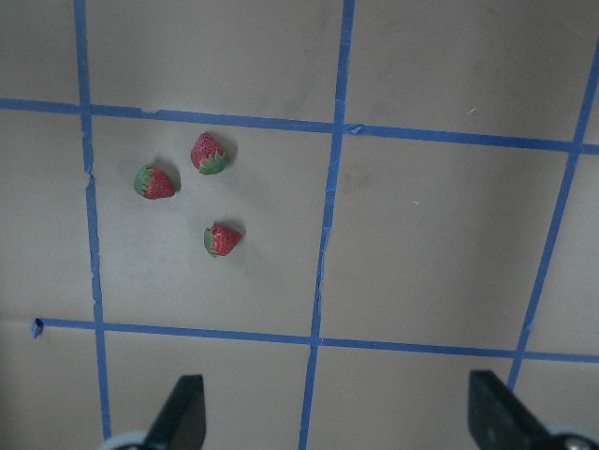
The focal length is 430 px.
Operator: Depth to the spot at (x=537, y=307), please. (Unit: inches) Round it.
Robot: 19 inches
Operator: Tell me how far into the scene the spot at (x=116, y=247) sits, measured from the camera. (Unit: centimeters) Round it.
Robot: 46 centimeters
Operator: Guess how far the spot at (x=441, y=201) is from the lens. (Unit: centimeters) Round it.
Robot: 44 centimeters
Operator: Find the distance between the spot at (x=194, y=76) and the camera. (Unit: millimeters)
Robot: 407 millimeters
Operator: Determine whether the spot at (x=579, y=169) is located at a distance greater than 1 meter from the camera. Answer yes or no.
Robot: No
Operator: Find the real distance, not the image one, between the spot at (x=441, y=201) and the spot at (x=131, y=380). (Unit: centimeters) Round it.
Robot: 40 centimeters
